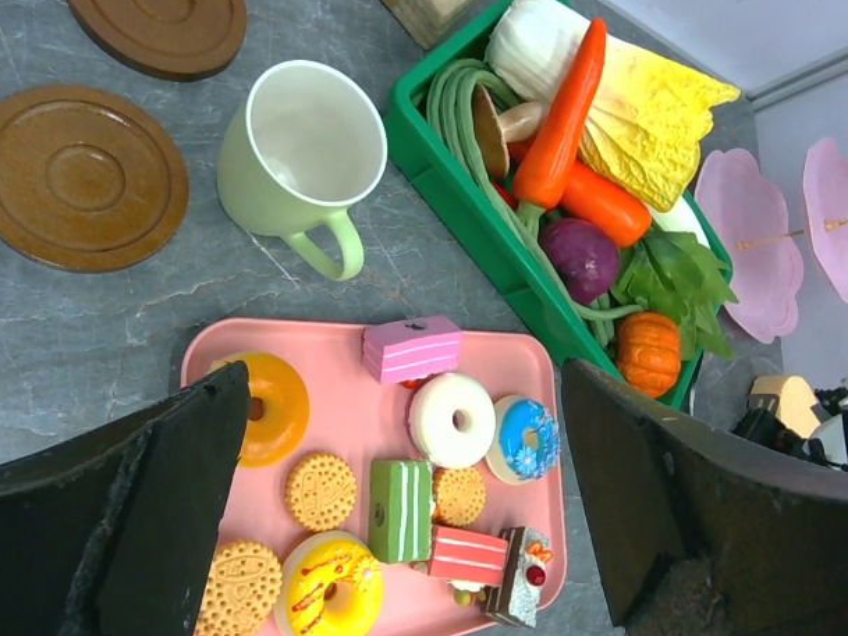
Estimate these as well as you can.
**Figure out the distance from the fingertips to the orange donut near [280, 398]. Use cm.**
approx 19.5 cm

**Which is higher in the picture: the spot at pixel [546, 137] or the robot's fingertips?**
the spot at pixel [546, 137]

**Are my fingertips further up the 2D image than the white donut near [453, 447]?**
yes

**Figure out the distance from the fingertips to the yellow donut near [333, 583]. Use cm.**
approx 25.5 cm

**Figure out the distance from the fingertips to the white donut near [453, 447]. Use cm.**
approx 25.1 cm

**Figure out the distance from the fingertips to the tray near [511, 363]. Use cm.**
approx 33.2 cm

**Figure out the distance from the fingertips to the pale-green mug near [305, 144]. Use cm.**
approx 24.4 cm

